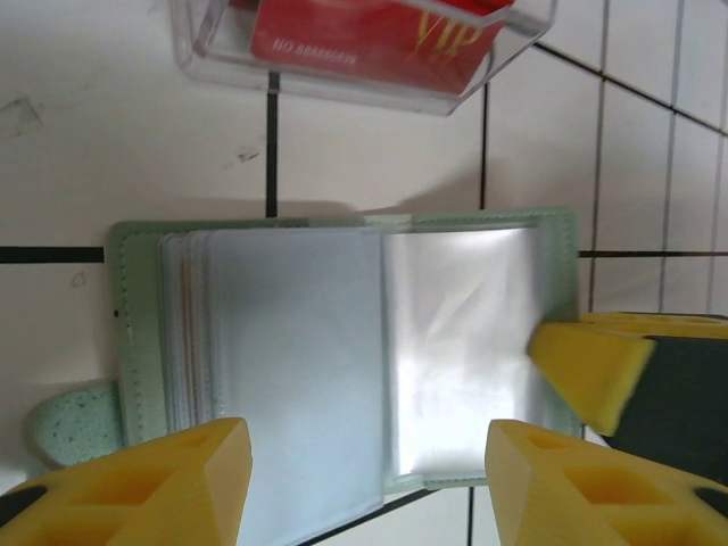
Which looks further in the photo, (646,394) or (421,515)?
(421,515)

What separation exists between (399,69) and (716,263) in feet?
1.234

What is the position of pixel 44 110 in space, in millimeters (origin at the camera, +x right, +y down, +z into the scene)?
(-74, -38, 104)

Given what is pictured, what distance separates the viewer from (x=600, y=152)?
0.831 feet

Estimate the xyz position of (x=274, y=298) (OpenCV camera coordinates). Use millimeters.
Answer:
(-26, 7, 132)

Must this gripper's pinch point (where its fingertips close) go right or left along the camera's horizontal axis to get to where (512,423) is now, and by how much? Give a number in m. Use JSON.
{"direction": "right", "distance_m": 0.028}

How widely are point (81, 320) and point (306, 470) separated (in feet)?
0.265

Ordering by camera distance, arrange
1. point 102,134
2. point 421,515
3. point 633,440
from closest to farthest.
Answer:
point 102,134 < point 633,440 < point 421,515

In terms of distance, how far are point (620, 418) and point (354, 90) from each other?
5.25 inches

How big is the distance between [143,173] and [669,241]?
344 mm

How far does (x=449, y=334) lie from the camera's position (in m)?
0.164

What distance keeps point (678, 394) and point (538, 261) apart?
2.27 inches

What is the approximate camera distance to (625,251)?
0.919 feet

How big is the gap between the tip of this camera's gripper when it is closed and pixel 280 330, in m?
0.052

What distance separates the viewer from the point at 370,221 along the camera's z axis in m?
0.160

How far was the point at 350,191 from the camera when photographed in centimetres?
15.6

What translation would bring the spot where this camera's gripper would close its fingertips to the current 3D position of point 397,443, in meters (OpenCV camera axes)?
(0.012, 0.028, 0.072)

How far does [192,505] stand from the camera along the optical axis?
0.067m

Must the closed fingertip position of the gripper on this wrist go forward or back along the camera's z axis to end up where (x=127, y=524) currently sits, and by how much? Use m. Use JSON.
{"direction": "back", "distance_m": 0.036}

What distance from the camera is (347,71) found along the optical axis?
5.59 inches

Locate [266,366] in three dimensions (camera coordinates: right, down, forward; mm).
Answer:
(-28, 27, 134)

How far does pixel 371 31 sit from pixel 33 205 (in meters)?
0.100

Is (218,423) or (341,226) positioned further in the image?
(341,226)

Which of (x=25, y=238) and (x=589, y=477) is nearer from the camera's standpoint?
(x=589, y=477)

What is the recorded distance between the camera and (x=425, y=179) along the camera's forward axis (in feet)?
0.577

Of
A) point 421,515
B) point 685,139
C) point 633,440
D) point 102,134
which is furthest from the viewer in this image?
point 685,139

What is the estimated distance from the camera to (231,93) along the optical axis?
0.129 m
